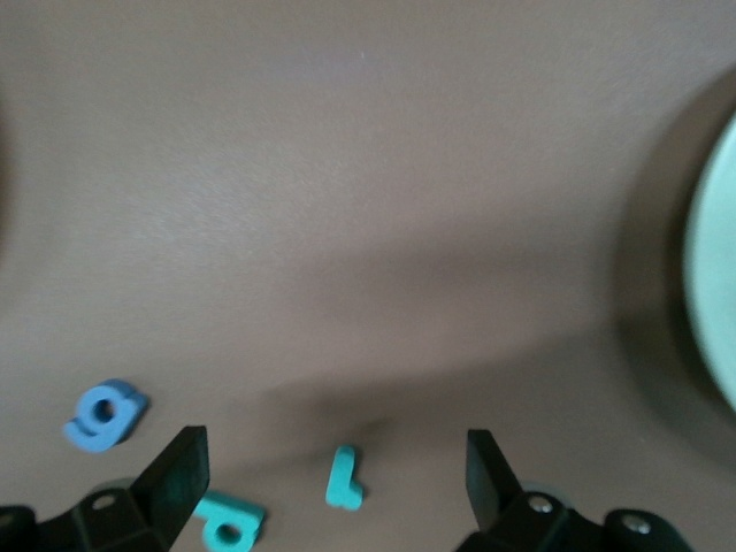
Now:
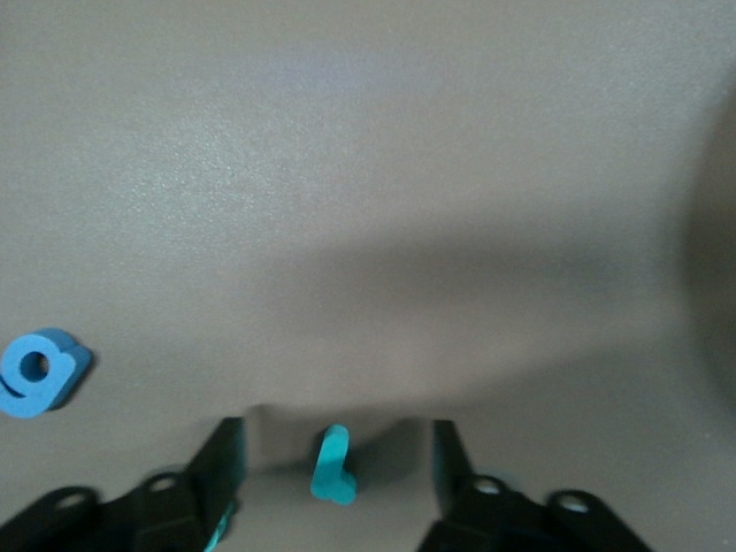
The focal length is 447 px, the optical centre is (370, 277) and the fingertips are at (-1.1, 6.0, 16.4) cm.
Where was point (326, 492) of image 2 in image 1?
[338, 499]
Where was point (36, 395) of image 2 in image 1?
[104, 433]
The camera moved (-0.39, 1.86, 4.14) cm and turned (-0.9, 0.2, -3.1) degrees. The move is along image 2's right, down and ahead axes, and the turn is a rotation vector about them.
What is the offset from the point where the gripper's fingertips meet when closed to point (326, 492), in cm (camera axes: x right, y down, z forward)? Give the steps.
Match in image 1: (338, 499)
Lens distortion: small
Without the rotation = (338, 499) rotated by (0.9, -0.2, 3.1) degrees = (325, 488)
Parallax in y = 488 - 492 = -4 px, too small to triangulate
Estimated depth ≈ 15.8 cm
Right of the camera = (x - centre x) · depth / focal length = (326 - 370) · 15.8 / 447 = -1.6 cm
Down from the camera = (y - centre y) · depth / focal length = (492 - 277) · 15.8 / 447 = 7.6 cm
From the fingertips = (right, down, depth) - fingertips = (-1.6, 7.6, 15.8) - (-1.1, 6.0, 16.4) = (-0.5, 1.6, -0.6) cm
Would closing now pinch that exact spot? maybe
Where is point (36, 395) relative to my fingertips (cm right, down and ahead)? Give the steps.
Match in image 1: (104, 433)
Lens distortion: small
Without the rotation = (104, 433) rotated by (0.9, -0.2, 3.1) degrees = (95, 411)
Parallax in x = 95 - 36 = 59 px
Pixels from centre = 95 - 370 = -275 px
Depth = (focal length · move right - pixels from centre · move ahead) / parallax = (447 · (-0.39) - (-275) · 4.14) / 59 = (-174.33 - (-1138.5)) / 59 = 964.17 / 59 = 16.3 cm
Right of the camera ≈ -12.4 cm
Down from the camera ≈ 4.4 cm
From the fingertips = (right, down, depth) - fingertips = (-12.4, 4.4, 16.3) - (-1.1, 6.0, 16.4) = (-11.3, -1.6, -0.1) cm
Would closing now pinch that exact spot? no
